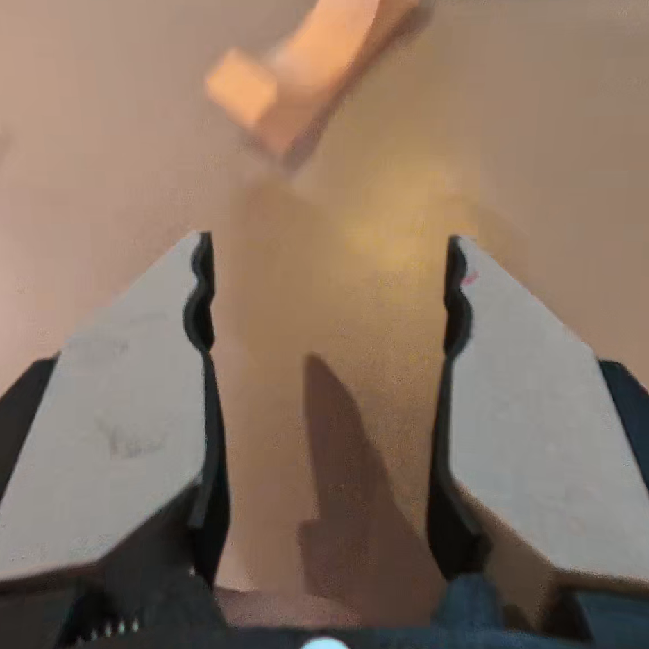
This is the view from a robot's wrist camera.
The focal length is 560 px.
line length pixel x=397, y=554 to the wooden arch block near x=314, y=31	196 millimetres
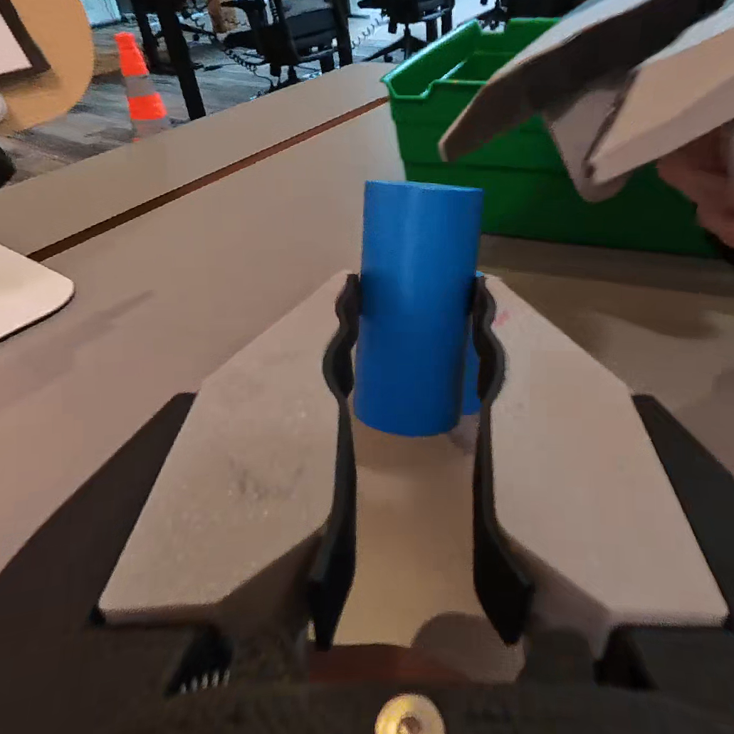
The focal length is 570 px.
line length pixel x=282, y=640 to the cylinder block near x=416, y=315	82 millimetres
